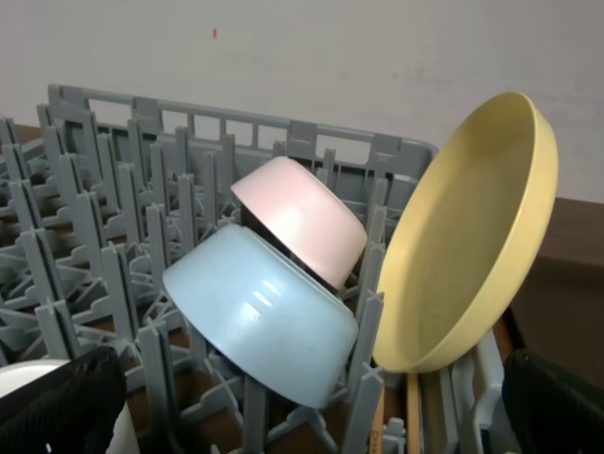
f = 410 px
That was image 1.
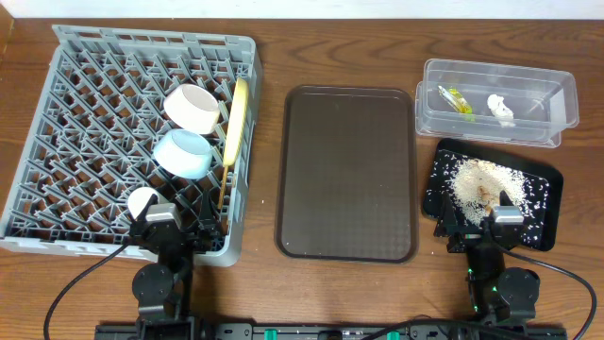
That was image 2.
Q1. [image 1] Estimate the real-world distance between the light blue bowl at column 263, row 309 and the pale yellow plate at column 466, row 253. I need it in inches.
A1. about 6.3 inches

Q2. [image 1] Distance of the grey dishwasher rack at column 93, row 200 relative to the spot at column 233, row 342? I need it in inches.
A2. about 7.5 inches

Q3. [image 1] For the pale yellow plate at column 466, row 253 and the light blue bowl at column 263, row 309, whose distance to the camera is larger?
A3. the pale yellow plate

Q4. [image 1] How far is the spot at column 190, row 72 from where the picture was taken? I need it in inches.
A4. about 22.8 inches

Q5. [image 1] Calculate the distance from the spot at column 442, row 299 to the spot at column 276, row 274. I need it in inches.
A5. about 5.4 inches

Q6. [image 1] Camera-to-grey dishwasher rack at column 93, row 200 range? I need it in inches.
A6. about 12.2 inches

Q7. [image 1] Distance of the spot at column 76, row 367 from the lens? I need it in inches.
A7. about 3.2 inches

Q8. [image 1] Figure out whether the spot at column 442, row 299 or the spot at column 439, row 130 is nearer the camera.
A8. the spot at column 442, row 299

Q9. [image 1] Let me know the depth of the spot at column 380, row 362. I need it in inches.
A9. about 10.0 inches

